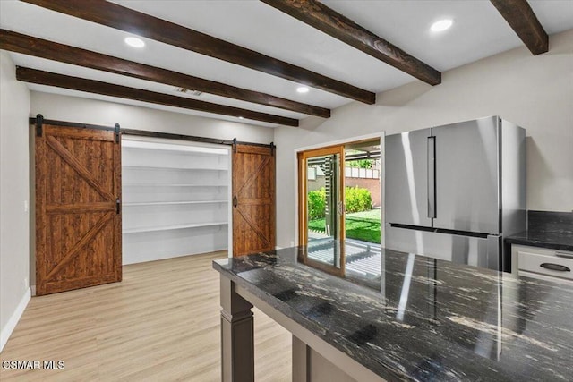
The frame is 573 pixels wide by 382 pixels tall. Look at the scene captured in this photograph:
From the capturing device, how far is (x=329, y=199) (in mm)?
4930

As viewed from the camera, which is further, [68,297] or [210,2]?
[68,297]

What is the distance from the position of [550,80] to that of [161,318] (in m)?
4.34

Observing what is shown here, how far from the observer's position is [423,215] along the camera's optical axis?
285 centimetres

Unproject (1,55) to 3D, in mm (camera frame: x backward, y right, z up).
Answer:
(-2607, -2585, 1226)

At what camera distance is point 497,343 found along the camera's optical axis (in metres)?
0.73

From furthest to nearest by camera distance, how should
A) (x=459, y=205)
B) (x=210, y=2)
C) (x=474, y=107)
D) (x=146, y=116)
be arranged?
(x=146, y=116) > (x=474, y=107) > (x=459, y=205) > (x=210, y=2)

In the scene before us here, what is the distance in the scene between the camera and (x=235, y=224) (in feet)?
18.0

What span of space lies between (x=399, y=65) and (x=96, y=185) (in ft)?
13.6

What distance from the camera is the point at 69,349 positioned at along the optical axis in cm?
246

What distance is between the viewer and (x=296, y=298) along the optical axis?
1063mm

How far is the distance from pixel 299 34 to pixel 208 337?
9.28 feet

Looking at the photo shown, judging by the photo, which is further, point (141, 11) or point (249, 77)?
point (249, 77)

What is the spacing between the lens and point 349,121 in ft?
14.5

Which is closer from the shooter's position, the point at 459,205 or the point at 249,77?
the point at 459,205

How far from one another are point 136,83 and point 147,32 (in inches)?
62.9

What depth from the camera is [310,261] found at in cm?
160

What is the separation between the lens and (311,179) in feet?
17.5

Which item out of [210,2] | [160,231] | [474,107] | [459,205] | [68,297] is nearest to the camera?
[210,2]

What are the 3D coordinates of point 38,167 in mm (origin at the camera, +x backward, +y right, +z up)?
(-3654, -3145, 296)

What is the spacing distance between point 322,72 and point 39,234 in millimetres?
4046

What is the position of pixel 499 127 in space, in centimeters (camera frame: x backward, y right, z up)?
(-233, 173, 52)

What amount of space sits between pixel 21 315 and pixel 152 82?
2.92 metres
